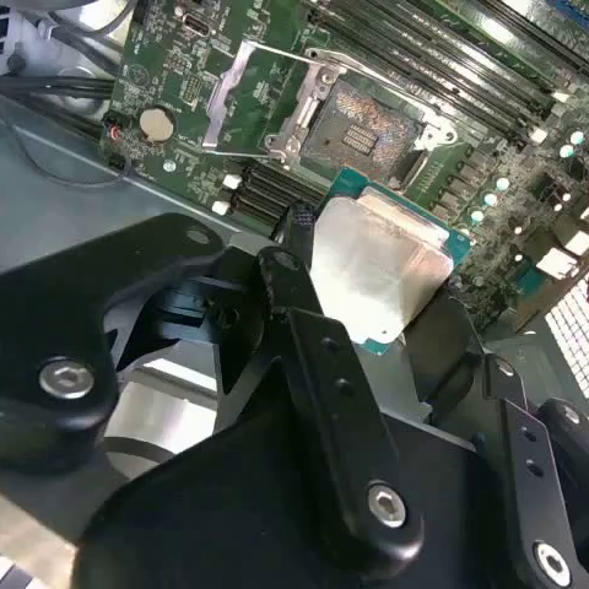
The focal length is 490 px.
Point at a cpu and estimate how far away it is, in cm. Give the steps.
Location: (389, 252)
Edge pixels: (314, 224), (428, 302)
Span in the image = √((428 - 314)² + (302 - 224)²) = 138 px
Physical span ≈ 4.1 cm
Depth = focal length · physical span / span in the image = 490 · 4.1 / 138 = 14.6 cm
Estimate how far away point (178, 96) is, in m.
0.288
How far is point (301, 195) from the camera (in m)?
0.321
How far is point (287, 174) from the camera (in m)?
0.313
